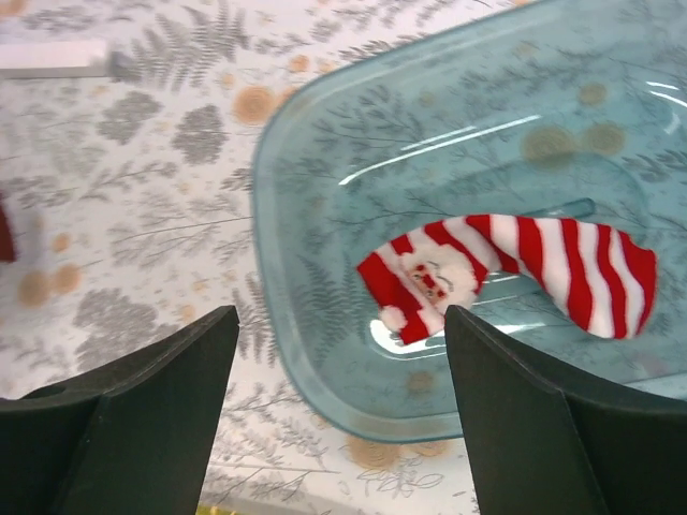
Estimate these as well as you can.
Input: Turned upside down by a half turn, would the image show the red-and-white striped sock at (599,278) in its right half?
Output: no
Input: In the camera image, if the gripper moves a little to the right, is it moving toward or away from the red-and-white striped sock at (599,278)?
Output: toward
